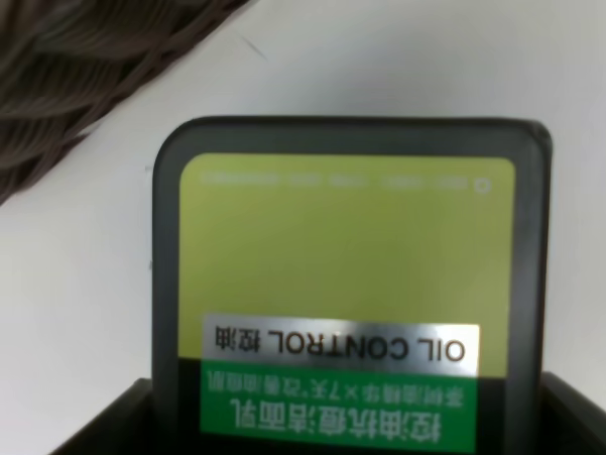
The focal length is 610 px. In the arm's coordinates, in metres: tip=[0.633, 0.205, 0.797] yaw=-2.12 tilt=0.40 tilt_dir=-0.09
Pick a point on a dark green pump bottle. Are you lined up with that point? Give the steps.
Dark green pump bottle: at (343, 293)
Going straight down, the gripper lands at: (344, 394)
Offset right in the image ≈ 0.004 m
Offset up in the image ≈ 0.025 m
Image right, in the arm's axes = (cos(yaw), sin(yaw)) = (cos(-2.12), sin(-2.12)) = (-0.522, -0.853)
Image up, in the arm's axes = (-sin(yaw), cos(yaw)) = (0.853, -0.522)
Move = offset right · image right + offset up · image up = 0.004 · (-0.522, -0.853) + 0.025 · (0.853, -0.522) = (0.019, -0.016) m
Target = tip + move = (0.633, 0.205) + (0.019, -0.016) = (0.652, 0.189) m
Distance to move = √(0.019² + (-0.016)²) = 0.025 m
Lined up (within 0.02 m)? 0.025 ≥ 0.02, so no
